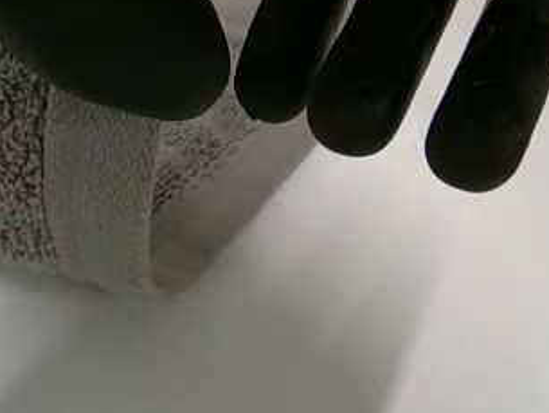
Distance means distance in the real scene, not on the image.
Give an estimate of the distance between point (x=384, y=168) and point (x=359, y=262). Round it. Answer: Looks like 0.07 metres.
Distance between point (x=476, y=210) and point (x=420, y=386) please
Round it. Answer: 0.11 metres or so.
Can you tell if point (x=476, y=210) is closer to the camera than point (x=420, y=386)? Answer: no
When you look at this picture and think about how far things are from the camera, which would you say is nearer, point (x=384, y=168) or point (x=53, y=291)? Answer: The nearer one is point (x=53, y=291).
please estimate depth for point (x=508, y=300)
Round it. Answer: The camera is 0.26 metres from point (x=508, y=300).
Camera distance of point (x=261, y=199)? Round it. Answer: Roughly 0.23 metres from the viewpoint.
